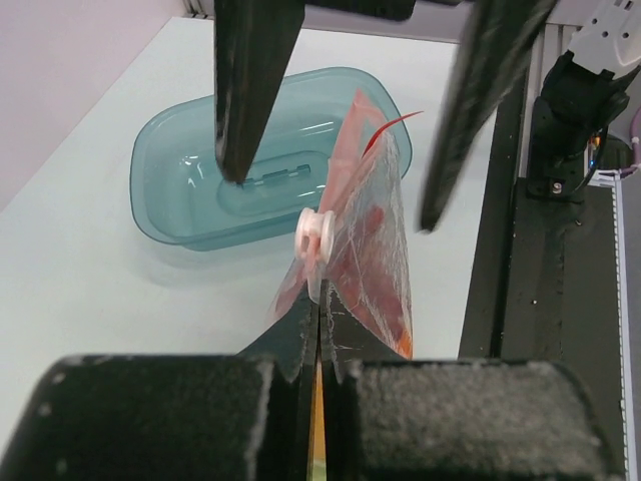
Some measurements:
Estimate, in the real 3D scene, the distance from the point at (244, 115) to the small white slider located at (318, 232). I need it in cm. Just the number.
4.2
Give me the depth of the point at (508, 233). I need it in cm. Just the number.
50.7
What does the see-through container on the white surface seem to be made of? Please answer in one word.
Plastic
Compute the depth of the point at (216, 335) in camera coordinates. I need it in cm. Just the number.
47.0
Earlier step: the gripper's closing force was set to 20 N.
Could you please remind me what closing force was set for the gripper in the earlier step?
The gripper's closing force was set to 20 N.
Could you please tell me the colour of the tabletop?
The tabletop is white.
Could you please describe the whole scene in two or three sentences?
Dark gripper jaws at the bottom of the view are at a small pale pink piece attached to a clear, reddish-tinted plastic bag, and two more dark, pointed fingers reach in from the top. Behind the bag, a translucent blue-green container rests on a white surface. On the right there is a dark rail or track with part of some machinery on it.
